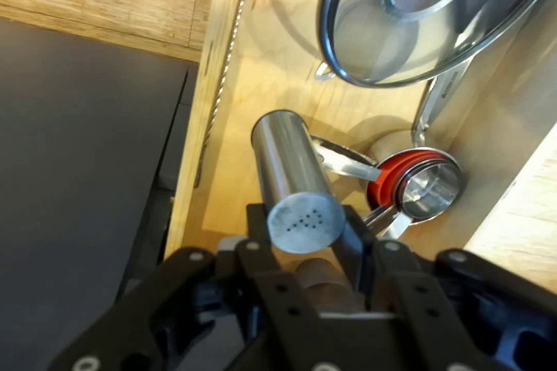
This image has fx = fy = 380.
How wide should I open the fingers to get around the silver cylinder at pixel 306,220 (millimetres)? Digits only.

29

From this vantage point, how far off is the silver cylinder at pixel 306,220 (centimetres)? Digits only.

16

